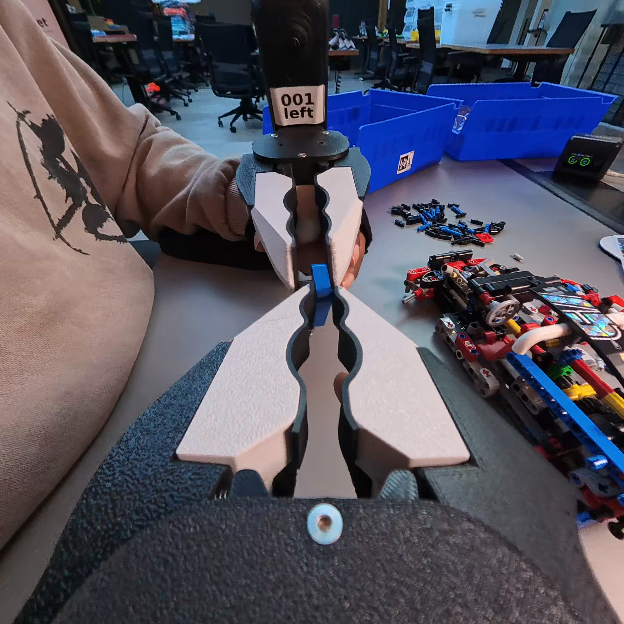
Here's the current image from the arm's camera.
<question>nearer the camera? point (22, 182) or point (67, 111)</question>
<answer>Point (22, 182)</answer>
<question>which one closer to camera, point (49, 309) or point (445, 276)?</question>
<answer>Point (49, 309)</answer>
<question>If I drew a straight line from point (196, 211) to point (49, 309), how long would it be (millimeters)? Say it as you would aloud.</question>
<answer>One hundred sixty-six millimetres</answer>
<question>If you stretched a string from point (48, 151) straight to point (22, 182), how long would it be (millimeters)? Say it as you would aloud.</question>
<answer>Forty-seven millimetres</answer>
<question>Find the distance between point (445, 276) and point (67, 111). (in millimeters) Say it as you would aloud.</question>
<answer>Three hundred seventy-five millimetres</answer>
